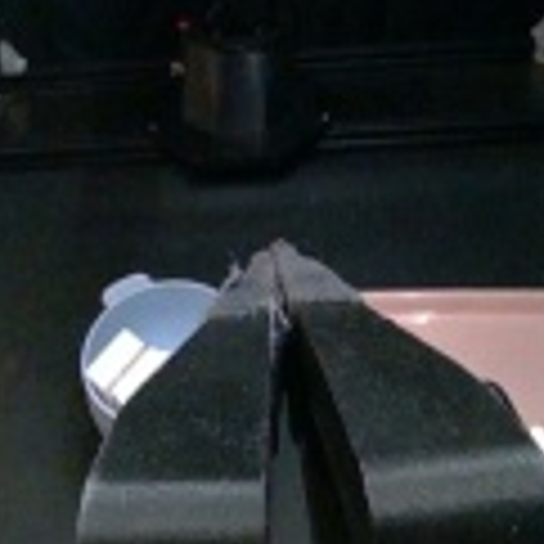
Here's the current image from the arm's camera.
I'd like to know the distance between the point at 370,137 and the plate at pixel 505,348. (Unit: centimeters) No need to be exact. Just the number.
28
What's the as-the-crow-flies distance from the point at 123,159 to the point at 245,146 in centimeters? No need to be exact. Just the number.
15
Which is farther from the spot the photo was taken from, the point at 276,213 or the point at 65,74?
point at 65,74
